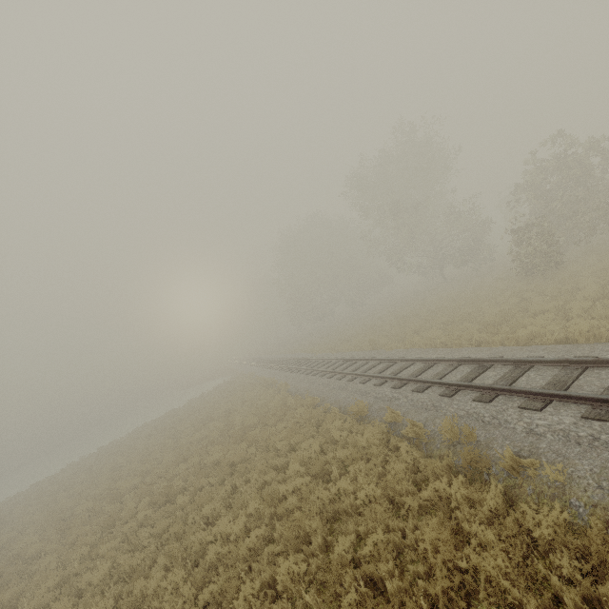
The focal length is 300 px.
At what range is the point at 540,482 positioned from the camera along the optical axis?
5.18 metres

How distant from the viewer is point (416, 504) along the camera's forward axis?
589 cm

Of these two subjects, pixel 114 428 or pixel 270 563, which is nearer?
pixel 270 563

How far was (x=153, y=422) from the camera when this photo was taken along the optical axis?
32719 mm

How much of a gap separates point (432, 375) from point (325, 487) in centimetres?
538

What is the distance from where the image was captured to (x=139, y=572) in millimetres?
8000

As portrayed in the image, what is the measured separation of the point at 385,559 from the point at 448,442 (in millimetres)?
3012

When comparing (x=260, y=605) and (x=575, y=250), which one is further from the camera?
(x=575, y=250)

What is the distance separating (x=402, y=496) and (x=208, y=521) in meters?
6.42

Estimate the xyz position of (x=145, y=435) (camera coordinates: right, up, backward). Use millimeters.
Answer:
(-14615, -11998, -27922)

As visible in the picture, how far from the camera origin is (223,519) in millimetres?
8531

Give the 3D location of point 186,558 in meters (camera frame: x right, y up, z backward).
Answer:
(-3.19, -6.83, -8.20)

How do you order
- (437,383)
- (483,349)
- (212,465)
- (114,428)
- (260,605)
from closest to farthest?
(260,605)
(437,383)
(483,349)
(212,465)
(114,428)

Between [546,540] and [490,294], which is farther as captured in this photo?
[490,294]

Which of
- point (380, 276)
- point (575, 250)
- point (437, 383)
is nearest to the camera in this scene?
point (437, 383)

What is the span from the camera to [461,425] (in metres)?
7.52

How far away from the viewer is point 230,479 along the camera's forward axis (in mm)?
11055

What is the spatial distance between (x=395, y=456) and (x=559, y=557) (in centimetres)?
453

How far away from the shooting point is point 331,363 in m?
20.4

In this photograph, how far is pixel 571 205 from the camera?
19.5m

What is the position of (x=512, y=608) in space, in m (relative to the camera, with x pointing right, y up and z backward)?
(2.78, -4.07, -4.08)

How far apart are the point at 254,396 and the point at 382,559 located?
59.4 feet
